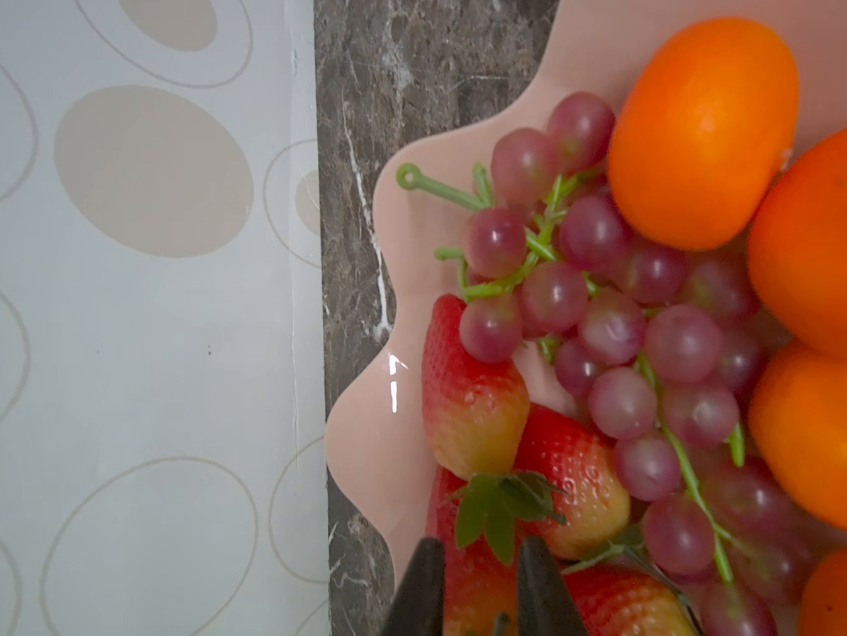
When passing the oval yellow-orange fruit at (706,124) over to the strawberry at (475,394), does the object travel rightward in the photo?

no

Suppose the robot spins its wrist half a turn around the camera's viewing axis. Would the strawberry at (475,394) then appear left or right of the oval yellow-orange fruit at (706,124)?

right

Which of the strawberry at (475,394) or the oval yellow-orange fruit at (706,124) could the wrist camera touch with a longer straight move?

the strawberry

